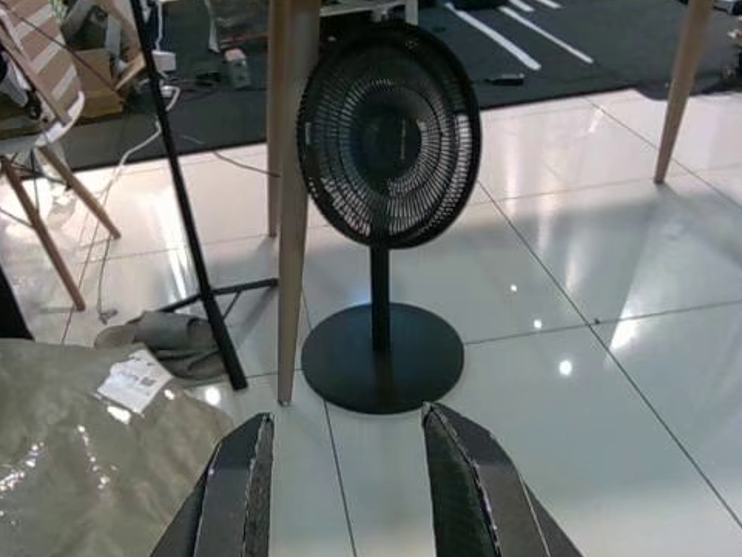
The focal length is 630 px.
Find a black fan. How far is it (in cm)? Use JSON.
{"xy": [389, 118], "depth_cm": 89.5}
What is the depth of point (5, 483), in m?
0.584
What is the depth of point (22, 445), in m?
0.620
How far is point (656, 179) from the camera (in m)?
1.579
